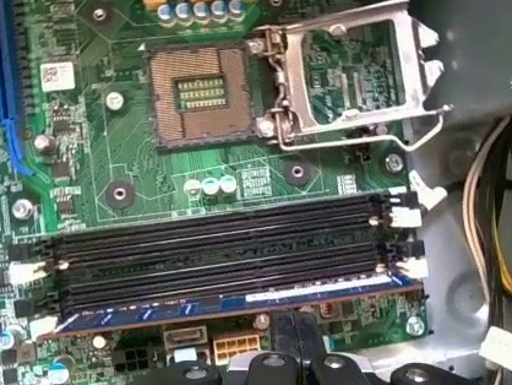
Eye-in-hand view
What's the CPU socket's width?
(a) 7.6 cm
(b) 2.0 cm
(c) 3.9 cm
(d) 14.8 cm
c
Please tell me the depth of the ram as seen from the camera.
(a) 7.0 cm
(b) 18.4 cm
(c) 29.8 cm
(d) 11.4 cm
b
